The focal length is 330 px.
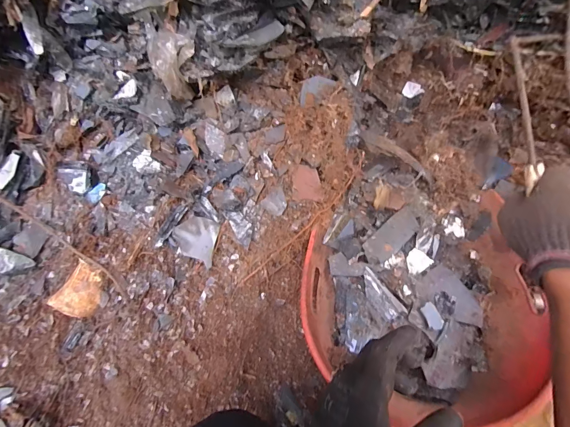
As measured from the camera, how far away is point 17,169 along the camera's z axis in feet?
2.168

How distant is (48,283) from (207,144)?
0.419 m

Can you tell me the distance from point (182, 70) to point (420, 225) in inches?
20.81

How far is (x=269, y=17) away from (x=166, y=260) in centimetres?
46.4

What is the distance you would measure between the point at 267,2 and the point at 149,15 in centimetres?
21.9

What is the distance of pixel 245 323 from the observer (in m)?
0.617

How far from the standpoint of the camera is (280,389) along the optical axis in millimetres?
626

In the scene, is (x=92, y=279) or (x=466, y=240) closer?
(x=92, y=279)

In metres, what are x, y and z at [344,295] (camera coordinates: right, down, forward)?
(0.111, 0.154, 0.627)

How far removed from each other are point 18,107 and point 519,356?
3.401 ft

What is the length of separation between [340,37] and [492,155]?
375 mm

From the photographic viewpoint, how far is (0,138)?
2.127 ft

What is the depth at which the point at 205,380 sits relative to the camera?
58.4 cm

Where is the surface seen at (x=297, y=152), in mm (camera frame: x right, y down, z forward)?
(22, -113, 623)

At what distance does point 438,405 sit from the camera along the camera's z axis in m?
0.531

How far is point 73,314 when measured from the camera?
22.64 inches

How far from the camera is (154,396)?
22.40 inches

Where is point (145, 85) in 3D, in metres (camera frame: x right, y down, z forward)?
(-0.270, -0.246, 0.628)

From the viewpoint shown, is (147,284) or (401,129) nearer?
(147,284)

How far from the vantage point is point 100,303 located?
1.923 feet
